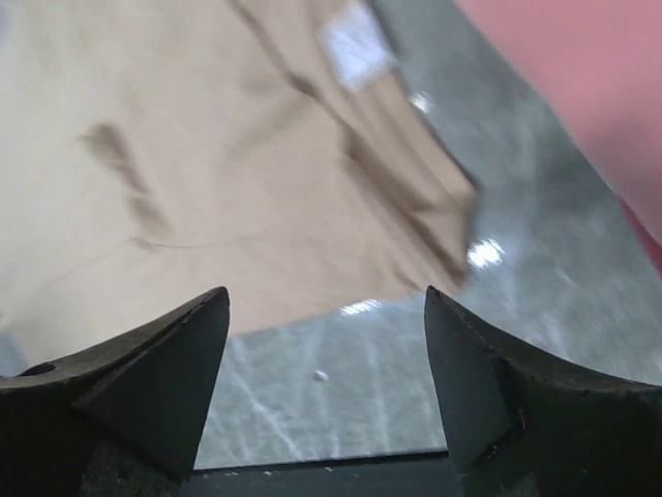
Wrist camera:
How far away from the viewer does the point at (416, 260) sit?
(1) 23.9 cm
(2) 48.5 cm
1
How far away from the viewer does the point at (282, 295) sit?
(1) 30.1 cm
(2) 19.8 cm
1
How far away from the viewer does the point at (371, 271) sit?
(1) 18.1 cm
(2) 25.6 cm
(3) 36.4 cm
2
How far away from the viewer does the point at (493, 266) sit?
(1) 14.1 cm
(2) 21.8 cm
2
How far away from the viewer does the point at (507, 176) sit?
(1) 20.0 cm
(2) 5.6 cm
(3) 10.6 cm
1
